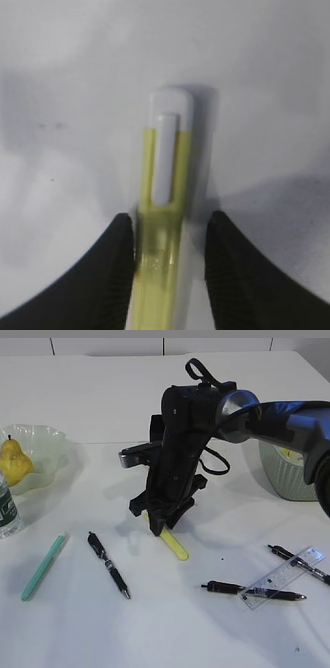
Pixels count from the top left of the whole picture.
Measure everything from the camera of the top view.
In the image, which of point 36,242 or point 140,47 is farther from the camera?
point 36,242

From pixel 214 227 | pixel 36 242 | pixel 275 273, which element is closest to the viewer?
pixel 275 273

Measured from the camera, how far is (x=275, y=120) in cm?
10.7

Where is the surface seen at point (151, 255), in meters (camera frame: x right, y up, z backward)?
(-0.005, -0.030, -0.113)

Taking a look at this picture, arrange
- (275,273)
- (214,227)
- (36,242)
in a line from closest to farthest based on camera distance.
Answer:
(275,273) → (214,227) → (36,242)

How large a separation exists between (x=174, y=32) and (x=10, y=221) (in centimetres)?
9.4

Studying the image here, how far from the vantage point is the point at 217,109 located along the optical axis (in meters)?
0.109

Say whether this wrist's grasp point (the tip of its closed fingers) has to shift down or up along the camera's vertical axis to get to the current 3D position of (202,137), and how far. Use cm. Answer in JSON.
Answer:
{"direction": "up", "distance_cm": 3.0}

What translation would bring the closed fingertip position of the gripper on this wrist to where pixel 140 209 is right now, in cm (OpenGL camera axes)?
(-0.9, 0.6, 1.1)

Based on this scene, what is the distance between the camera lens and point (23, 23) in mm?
112

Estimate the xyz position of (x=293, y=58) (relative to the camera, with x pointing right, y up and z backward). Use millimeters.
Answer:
(39, 33, -101)

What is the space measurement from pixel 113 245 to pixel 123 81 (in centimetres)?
5.3

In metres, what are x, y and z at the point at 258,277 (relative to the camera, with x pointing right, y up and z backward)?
(0.021, -0.026, -0.078)

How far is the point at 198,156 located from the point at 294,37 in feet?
0.155

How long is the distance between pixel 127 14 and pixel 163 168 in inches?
1.97

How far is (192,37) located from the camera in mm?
105

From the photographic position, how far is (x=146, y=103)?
0.371 feet

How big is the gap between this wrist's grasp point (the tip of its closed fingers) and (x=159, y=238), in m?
0.012

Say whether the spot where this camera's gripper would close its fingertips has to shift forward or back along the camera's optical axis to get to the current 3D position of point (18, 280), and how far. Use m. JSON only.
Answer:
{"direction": "forward", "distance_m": 0.020}

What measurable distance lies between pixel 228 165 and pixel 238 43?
1.54 inches

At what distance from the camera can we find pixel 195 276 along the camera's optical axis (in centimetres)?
12.8

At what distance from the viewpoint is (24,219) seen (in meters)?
0.133

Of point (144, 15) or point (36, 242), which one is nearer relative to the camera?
point (144, 15)

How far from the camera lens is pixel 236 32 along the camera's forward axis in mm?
102

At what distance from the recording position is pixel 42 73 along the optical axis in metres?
0.116

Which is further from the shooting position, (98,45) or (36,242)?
(36,242)

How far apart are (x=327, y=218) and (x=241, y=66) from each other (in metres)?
0.058
